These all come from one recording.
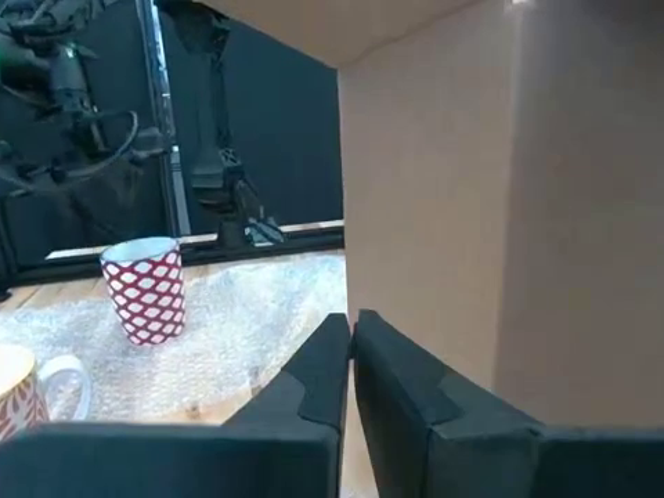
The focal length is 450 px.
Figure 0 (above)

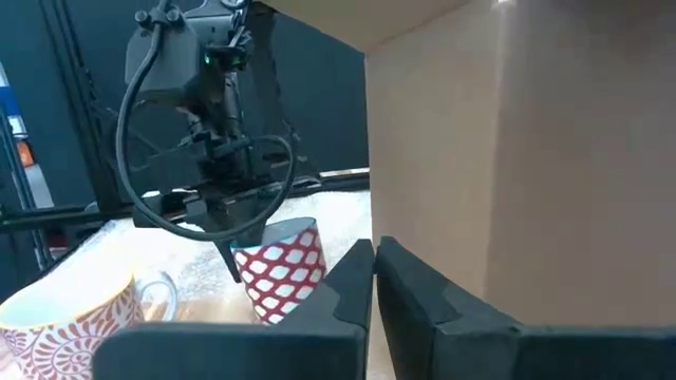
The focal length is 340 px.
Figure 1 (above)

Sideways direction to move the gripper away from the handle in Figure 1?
Right.
